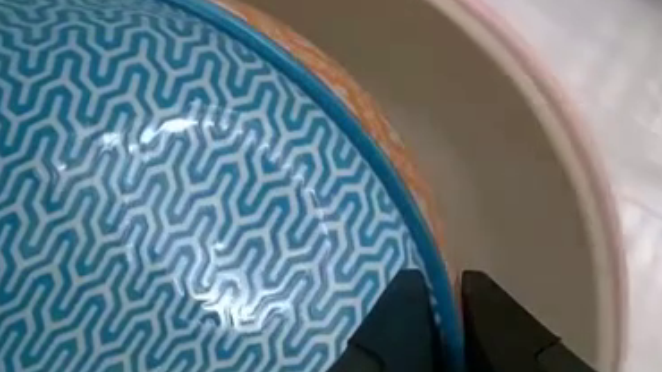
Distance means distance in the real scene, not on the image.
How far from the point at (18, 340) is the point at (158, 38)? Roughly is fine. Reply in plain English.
In the real scene, the point at (158, 38) and the point at (18, 340) are separated by 0.08 m, point to point.
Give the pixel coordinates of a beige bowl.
(507, 108)
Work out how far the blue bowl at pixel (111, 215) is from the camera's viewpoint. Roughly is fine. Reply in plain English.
The picture puts the blue bowl at pixel (111, 215) at a depth of 0.14 m.
